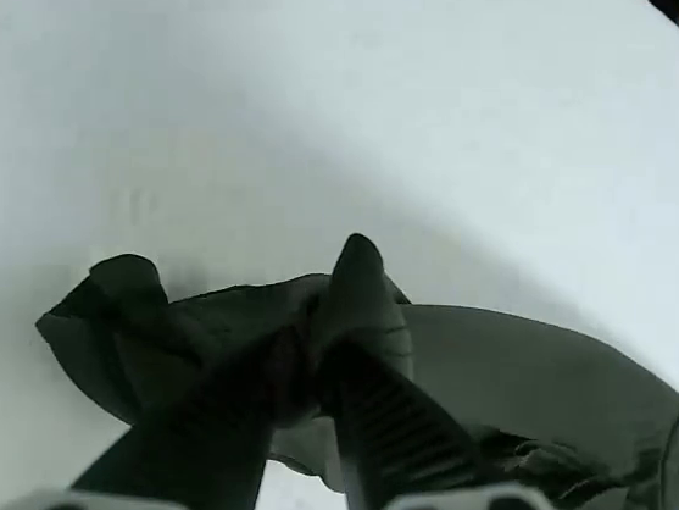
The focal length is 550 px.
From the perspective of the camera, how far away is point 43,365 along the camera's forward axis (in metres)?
0.274

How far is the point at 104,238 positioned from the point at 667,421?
12.29 inches

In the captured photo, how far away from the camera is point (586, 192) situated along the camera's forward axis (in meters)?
0.329

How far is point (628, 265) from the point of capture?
1.074 feet

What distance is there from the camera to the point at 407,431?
0.097 metres

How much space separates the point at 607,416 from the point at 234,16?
295 mm

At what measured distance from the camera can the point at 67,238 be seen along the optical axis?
0.282m

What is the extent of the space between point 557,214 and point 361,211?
11.7 cm

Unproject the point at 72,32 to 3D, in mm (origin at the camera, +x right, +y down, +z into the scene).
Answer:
(-141, -118, 294)

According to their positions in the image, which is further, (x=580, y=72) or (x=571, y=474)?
(x=580, y=72)

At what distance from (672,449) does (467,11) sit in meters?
0.270

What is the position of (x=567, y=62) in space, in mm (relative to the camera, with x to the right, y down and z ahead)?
(138, -116, 338)

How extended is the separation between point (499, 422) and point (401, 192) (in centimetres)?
13.3

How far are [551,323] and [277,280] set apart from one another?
0.160 m

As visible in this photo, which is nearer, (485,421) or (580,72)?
(485,421)

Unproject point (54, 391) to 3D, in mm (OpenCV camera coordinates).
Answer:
(-142, 68, 273)

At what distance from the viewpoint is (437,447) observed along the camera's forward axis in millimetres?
92

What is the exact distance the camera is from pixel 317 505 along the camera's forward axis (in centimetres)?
28.6

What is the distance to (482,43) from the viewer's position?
1.085 ft

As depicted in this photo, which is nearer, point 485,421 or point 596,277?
point 485,421

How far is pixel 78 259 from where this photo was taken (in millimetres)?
281
